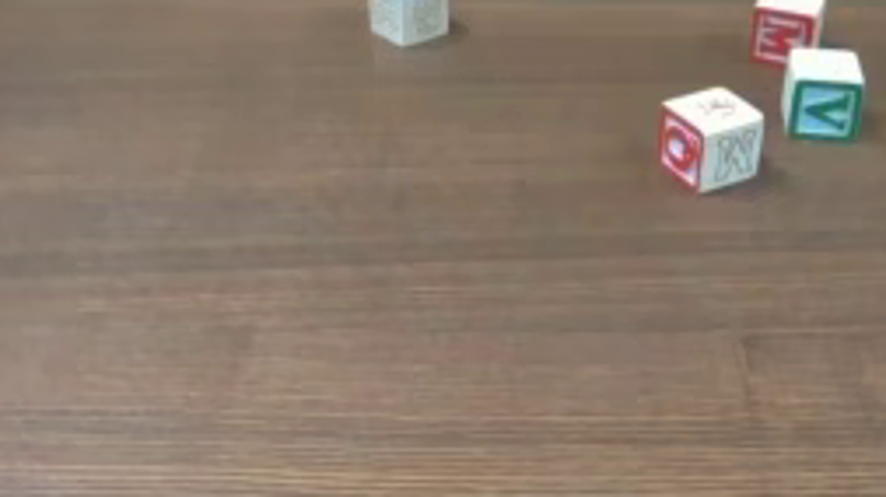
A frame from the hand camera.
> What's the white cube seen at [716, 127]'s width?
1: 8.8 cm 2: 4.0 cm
2
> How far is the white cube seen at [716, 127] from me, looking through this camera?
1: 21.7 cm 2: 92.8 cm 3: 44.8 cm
3
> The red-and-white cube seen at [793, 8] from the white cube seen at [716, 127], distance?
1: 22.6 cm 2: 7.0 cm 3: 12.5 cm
3
